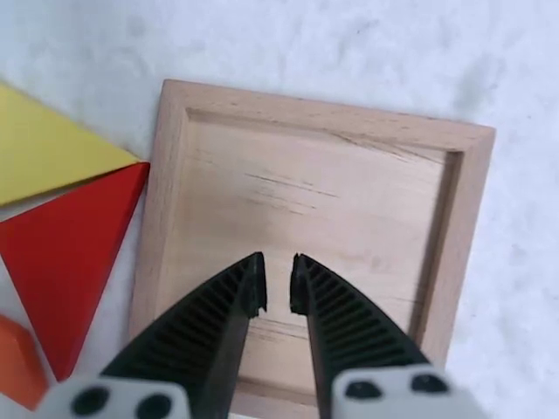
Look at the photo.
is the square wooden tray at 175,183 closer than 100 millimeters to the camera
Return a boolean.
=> False
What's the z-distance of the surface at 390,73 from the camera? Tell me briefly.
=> It's about 147 millimeters away.
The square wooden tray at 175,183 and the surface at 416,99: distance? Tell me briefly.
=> About 97 millimeters apart.
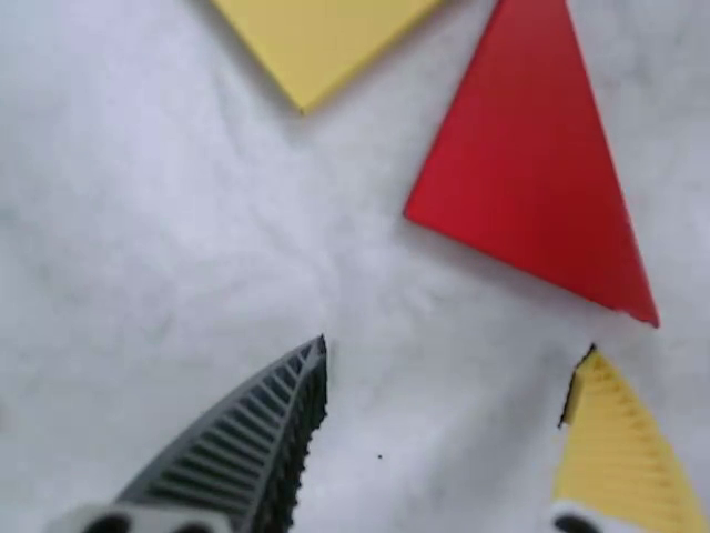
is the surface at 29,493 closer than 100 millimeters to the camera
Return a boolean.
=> False
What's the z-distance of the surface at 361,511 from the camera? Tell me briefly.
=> It's about 145 millimeters away.
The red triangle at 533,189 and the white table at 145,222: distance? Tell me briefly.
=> About 99 millimeters apart.
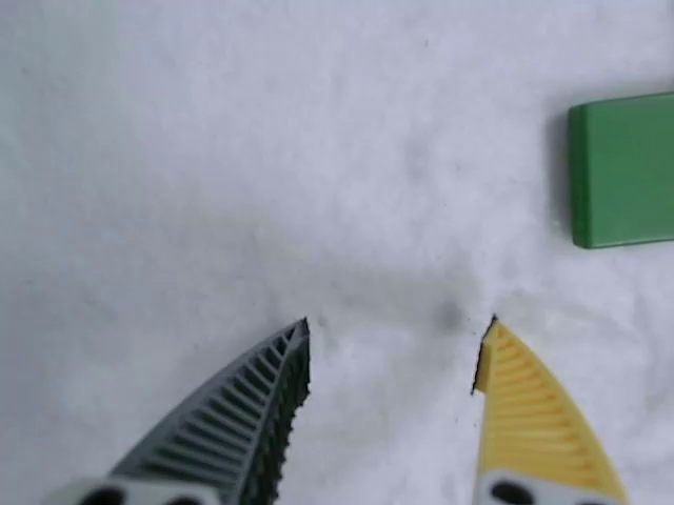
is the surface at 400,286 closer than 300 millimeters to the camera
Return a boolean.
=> True
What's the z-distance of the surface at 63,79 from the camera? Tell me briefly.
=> It's about 126 millimeters away.
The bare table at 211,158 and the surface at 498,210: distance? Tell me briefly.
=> About 78 millimeters apart.
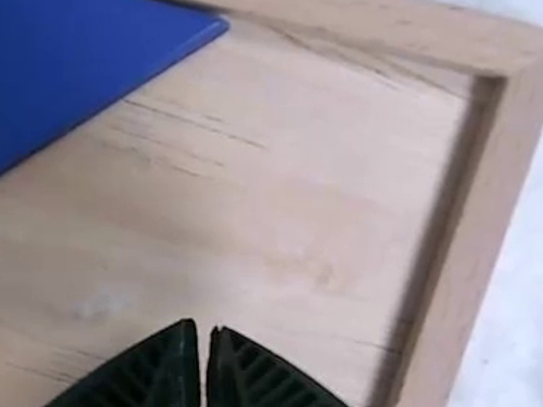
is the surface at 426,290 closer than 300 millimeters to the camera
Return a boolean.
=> True
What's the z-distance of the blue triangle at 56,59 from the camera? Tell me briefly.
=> It's about 130 millimeters away.
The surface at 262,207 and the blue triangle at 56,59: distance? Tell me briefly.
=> About 51 millimeters apart.
